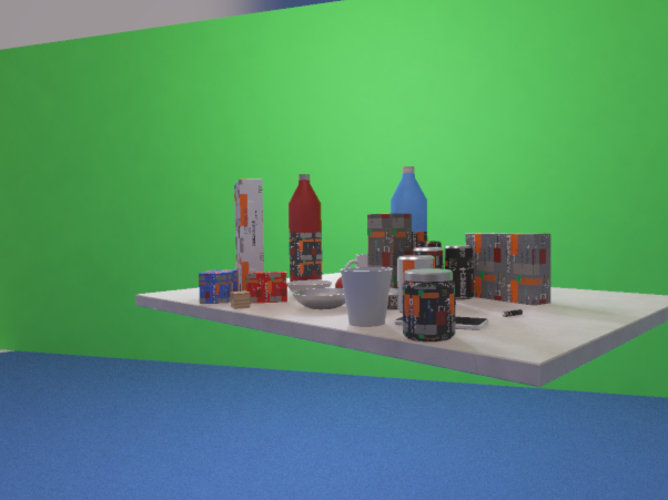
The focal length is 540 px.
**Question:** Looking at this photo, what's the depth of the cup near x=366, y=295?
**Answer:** 91.0 centimeters

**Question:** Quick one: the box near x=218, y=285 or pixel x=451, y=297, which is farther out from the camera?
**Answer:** The box near x=218, y=285

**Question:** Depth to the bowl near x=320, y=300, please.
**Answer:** 109.1 centimeters

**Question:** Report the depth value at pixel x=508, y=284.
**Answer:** 115.4 centimeters

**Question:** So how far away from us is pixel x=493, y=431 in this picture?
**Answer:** 258.9 centimeters

